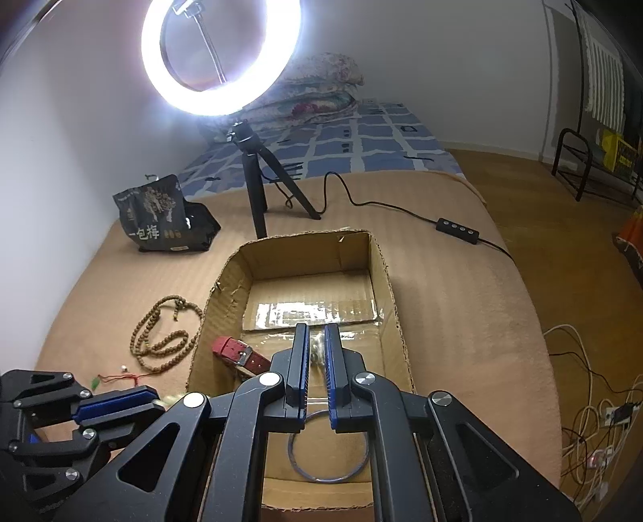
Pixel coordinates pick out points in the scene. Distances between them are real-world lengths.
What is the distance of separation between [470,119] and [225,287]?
1.688 m

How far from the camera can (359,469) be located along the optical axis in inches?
5.86

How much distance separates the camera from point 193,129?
3.037 ft

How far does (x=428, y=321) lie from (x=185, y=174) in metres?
0.966

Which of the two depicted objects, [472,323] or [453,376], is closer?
[453,376]

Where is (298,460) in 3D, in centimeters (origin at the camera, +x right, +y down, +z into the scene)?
(-1.6, 16.5, 16.2)

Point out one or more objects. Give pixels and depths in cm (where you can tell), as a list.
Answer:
- open cardboard box [382, 274]: 23.1 cm
- small pale bead bracelet [318, 349]
- green pendant [97, 382]
- thin metal bangle [328, 458]
- long brown bead necklace [165, 333]
- red-strap watch [241, 355]: 19.1 cm

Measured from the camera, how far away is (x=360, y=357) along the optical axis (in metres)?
0.092

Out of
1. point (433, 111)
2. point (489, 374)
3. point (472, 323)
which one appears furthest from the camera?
point (433, 111)

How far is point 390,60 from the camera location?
38.67 inches

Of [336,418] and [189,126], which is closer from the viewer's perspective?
[336,418]

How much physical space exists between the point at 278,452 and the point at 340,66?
1.102 meters

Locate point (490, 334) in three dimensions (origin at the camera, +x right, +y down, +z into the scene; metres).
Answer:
(0.189, 0.074, 0.213)

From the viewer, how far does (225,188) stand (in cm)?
59.5

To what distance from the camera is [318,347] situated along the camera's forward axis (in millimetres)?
243

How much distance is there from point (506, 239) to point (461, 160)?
0.719 m

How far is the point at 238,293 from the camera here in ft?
0.930

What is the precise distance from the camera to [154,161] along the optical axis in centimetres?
73.6
